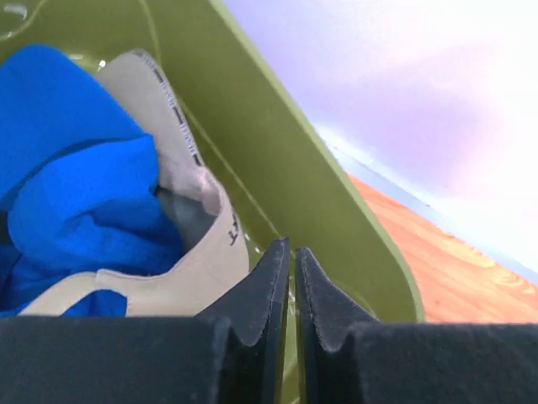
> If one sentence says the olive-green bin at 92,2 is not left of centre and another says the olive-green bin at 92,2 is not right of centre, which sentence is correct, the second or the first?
the second
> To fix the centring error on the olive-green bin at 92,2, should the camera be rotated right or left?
left
